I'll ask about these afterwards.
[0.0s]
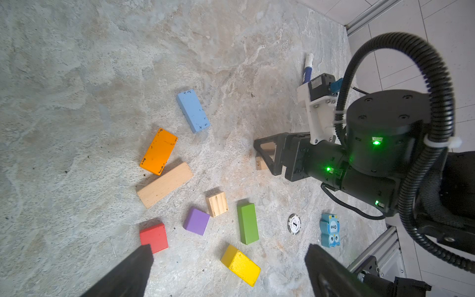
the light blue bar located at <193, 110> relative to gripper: 0.054 m to the left, then 0.032 m up, then 0.208 m forward
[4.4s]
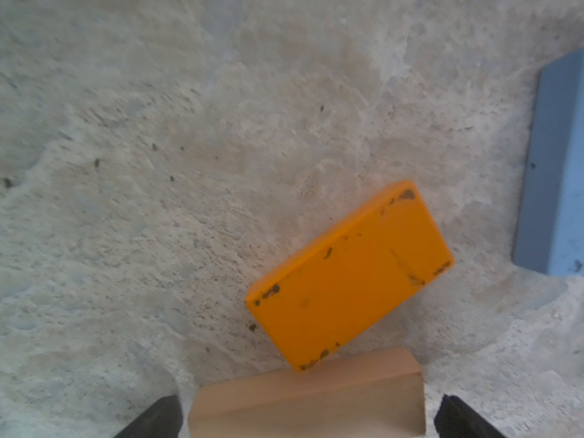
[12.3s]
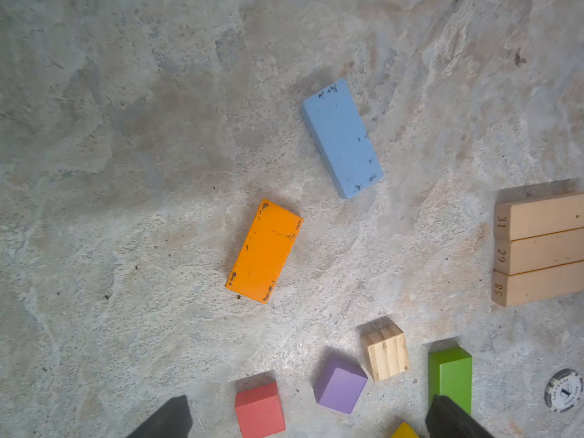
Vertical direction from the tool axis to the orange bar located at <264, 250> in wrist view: up
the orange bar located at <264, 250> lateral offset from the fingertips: 0.026 m to the left
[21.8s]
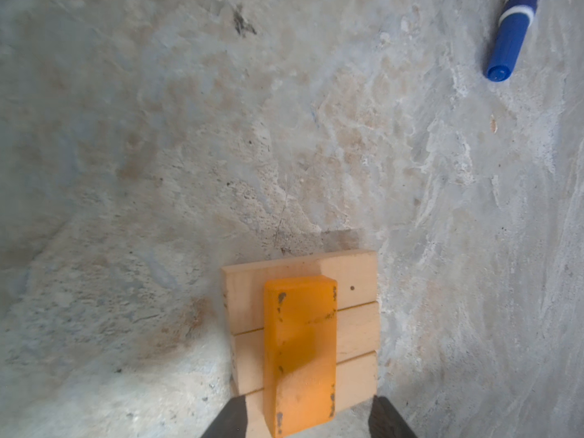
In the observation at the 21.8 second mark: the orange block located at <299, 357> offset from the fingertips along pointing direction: 0.020 m
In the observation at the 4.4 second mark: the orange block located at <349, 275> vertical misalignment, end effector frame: 0.046 m up
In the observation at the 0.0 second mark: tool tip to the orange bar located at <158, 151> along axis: 0.152 m
